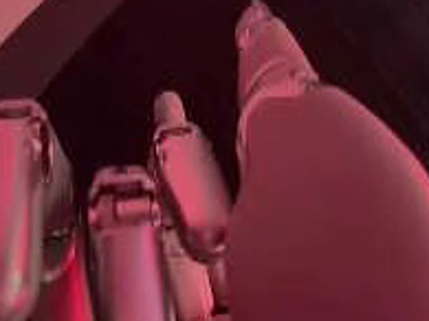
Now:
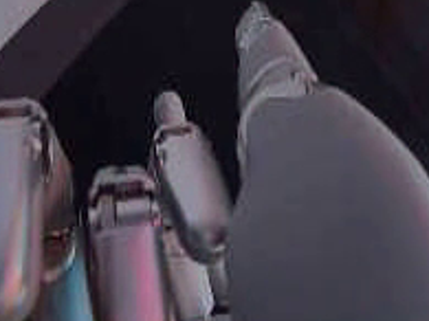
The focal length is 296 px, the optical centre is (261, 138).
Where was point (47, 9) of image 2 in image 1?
[38, 13]
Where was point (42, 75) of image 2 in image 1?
[35, 78]
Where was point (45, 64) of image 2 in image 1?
[37, 67]
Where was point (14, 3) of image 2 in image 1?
[5, 7]
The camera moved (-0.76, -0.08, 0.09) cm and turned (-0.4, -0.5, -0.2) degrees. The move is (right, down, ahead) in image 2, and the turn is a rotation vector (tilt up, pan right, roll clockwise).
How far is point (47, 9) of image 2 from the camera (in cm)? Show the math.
Match in image 1: (38, 13)
Lens distortion: too large to triangulate
Estimated depth ≈ 19.9 cm
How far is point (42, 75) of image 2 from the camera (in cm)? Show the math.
Match in image 1: (35, 78)
Lens distortion: too large to triangulate
Estimated depth ≈ 24.3 cm
